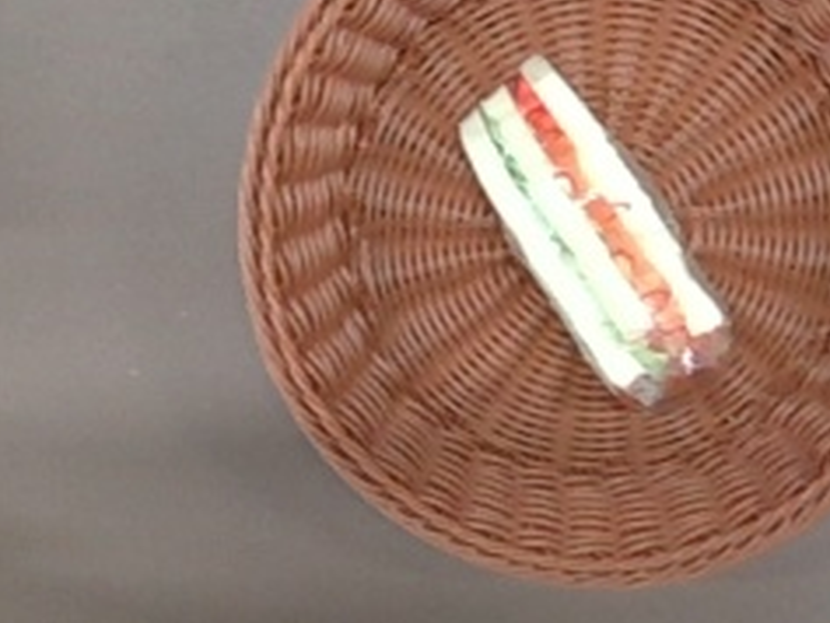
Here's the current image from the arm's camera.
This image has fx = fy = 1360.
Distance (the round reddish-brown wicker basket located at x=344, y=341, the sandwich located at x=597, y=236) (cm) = 14.0
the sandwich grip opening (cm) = 5.1
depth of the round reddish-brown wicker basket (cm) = 58.5
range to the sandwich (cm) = 49.7
